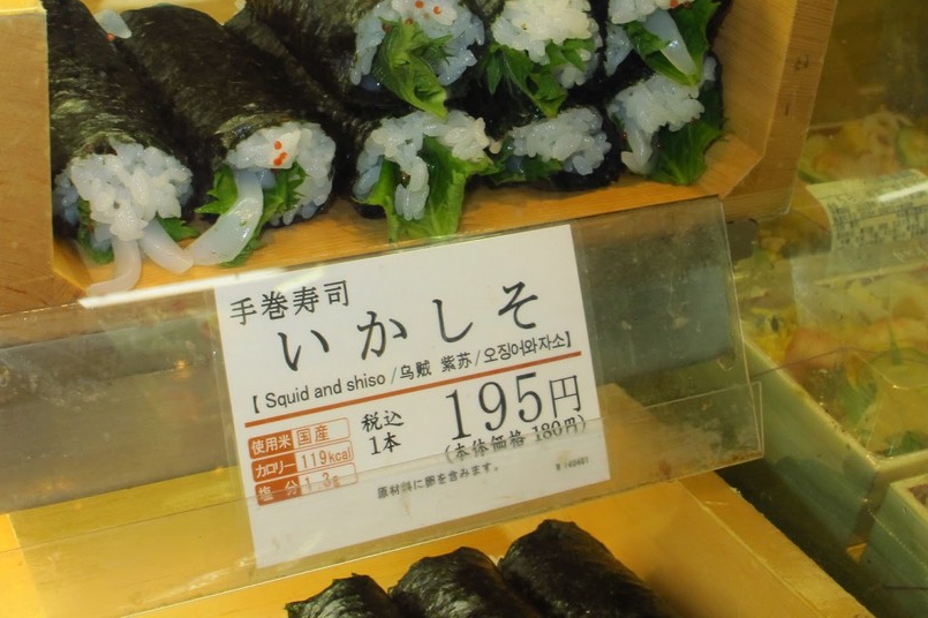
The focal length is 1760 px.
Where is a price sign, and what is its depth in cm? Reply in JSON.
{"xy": [408, 389], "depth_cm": 46.7}
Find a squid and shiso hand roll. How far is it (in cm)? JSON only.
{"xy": [110, 151], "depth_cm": 50.8}
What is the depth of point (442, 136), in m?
0.54
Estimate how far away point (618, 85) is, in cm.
57.7
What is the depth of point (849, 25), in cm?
58.5
